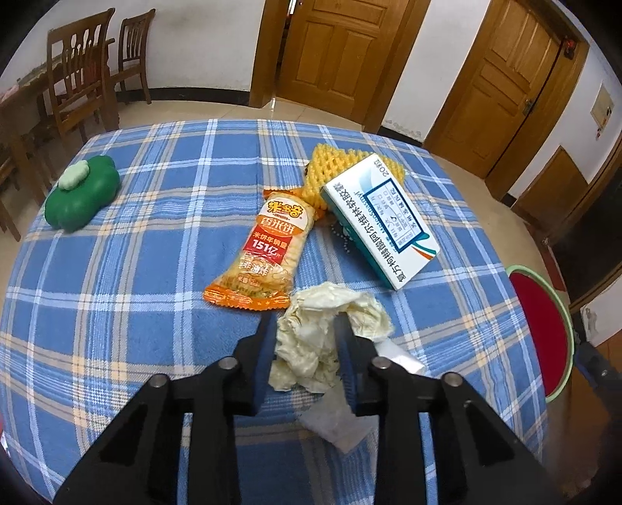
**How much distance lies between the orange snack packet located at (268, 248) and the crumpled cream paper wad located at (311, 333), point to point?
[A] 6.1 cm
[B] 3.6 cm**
[A] 6.1 cm

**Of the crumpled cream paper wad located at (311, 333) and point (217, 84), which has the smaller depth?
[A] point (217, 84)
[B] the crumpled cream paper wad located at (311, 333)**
[B] the crumpled cream paper wad located at (311, 333)

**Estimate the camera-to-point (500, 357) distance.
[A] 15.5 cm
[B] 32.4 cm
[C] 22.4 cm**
[A] 15.5 cm

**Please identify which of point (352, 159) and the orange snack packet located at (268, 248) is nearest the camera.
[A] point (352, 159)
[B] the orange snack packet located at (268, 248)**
[B] the orange snack packet located at (268, 248)

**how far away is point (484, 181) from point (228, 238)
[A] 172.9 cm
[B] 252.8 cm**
[B] 252.8 cm

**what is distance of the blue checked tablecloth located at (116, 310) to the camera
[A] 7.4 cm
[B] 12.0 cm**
[B] 12.0 cm

